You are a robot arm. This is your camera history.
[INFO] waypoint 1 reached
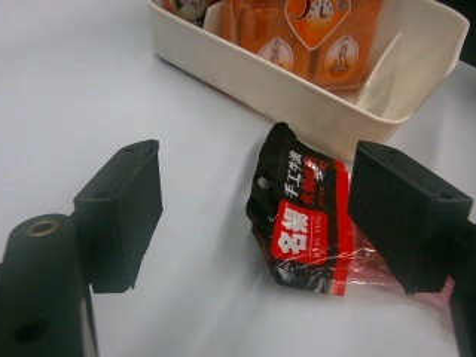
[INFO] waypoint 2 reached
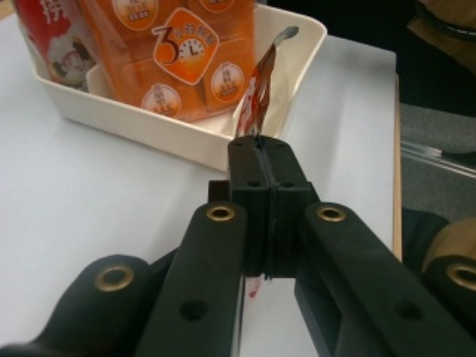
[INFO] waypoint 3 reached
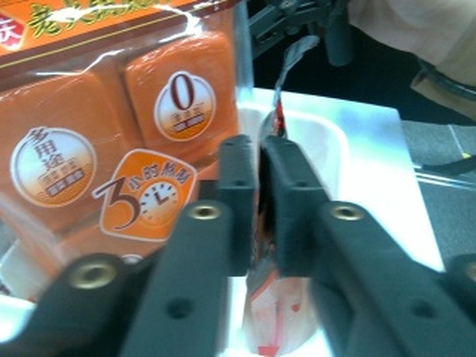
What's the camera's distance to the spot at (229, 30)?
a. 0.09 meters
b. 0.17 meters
b
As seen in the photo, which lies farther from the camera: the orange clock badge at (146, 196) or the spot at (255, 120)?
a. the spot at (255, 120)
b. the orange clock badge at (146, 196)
a
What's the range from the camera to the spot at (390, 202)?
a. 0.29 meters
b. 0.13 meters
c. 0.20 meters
a
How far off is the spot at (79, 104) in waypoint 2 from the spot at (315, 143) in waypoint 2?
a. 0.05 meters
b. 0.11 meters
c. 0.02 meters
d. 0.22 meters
d
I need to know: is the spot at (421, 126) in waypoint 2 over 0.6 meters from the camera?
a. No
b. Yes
b
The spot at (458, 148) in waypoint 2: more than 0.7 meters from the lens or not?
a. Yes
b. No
a
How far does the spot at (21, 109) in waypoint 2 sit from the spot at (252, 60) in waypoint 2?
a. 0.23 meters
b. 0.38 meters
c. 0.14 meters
a
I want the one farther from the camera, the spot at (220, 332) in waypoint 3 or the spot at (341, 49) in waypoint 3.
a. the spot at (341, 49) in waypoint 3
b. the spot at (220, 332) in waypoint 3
a
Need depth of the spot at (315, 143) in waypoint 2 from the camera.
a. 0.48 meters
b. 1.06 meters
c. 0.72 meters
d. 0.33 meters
d
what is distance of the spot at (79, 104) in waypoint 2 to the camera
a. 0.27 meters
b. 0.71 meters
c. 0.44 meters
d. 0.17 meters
a
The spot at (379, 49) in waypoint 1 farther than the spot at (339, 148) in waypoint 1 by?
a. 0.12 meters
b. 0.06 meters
b
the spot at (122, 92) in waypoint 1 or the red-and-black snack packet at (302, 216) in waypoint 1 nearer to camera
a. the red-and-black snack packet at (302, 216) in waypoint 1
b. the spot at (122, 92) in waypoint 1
a
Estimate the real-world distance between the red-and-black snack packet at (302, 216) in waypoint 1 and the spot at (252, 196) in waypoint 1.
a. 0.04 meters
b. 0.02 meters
a
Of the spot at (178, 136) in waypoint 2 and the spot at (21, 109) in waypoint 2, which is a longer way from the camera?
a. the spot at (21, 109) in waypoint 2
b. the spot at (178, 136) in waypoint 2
a
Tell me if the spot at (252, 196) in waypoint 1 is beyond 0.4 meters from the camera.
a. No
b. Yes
a
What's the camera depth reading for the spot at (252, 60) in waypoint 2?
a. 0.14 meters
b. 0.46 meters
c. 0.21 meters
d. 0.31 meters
d
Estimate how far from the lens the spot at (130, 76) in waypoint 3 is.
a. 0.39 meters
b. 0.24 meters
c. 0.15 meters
c
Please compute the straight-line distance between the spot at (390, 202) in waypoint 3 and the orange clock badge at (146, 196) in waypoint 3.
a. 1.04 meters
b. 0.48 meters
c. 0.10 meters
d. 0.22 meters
d
